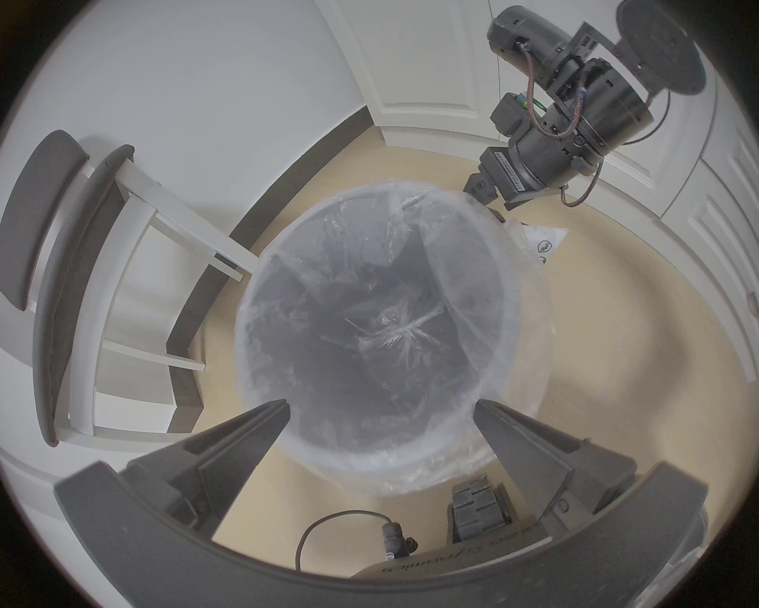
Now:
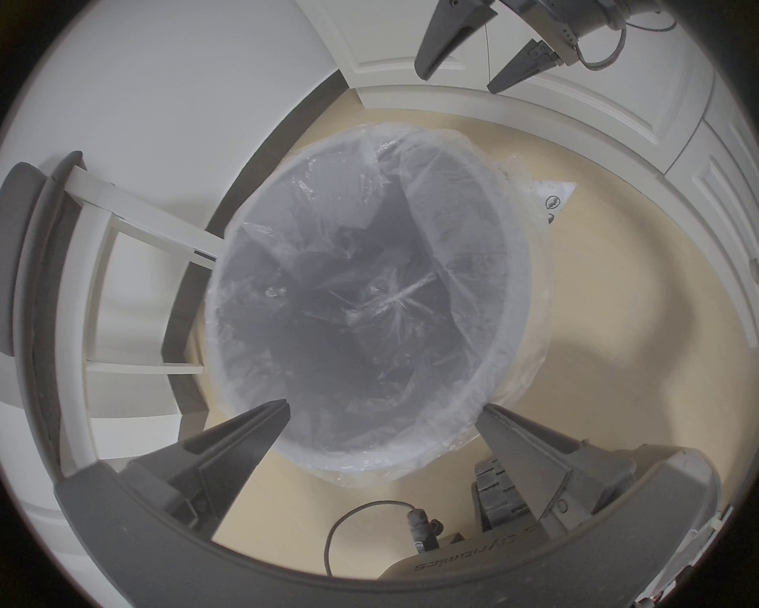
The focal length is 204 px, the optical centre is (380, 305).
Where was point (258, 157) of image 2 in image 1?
[286, 179]
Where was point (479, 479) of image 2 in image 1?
[455, 497]
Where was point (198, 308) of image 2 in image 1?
[208, 309]
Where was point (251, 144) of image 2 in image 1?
[281, 165]
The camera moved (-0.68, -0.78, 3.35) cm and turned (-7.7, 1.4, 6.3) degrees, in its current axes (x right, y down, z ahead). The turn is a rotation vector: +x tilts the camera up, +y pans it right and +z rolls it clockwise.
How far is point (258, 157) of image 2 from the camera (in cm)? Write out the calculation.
In image 1: (286, 179)
Lens distortion: too large to triangulate
Depth by eye ≈ 51.8 cm
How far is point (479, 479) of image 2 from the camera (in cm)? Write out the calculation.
In image 1: (455, 497)
Lens distortion: too large to triangulate
Depth by eye ≈ 18.2 cm
